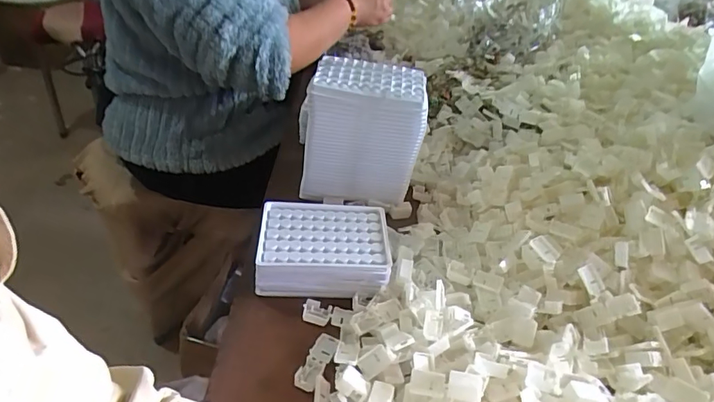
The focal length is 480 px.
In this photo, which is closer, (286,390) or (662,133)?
(286,390)

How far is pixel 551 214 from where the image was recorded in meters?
0.53

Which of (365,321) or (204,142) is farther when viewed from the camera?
(204,142)

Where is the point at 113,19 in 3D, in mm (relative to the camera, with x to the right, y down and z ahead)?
(-398, -297, 792)

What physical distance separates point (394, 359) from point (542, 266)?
0.577 feet

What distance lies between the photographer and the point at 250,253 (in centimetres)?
110.5

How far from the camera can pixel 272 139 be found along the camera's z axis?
87.5 centimetres

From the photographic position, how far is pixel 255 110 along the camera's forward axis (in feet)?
2.95

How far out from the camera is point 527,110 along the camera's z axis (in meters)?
0.66

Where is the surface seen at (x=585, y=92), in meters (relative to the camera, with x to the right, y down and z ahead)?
(0.333, -0.157, 0.705)

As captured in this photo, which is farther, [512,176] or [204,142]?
[204,142]

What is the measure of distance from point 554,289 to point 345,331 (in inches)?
8.25

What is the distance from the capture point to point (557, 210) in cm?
53.0

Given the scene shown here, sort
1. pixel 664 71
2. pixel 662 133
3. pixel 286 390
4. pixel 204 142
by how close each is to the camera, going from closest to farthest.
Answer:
pixel 286 390 → pixel 662 133 → pixel 664 71 → pixel 204 142

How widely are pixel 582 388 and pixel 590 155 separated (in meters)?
0.28

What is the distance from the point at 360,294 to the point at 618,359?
0.781 ft

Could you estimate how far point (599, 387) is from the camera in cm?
38.3

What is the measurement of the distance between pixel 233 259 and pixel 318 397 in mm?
754

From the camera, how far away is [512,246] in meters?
0.50

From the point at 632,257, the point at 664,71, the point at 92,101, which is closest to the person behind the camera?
the point at 632,257

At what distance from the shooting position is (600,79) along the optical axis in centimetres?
73.6

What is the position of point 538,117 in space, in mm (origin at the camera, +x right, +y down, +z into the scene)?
(242, -111, 646)

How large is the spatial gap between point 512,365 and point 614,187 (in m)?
0.25
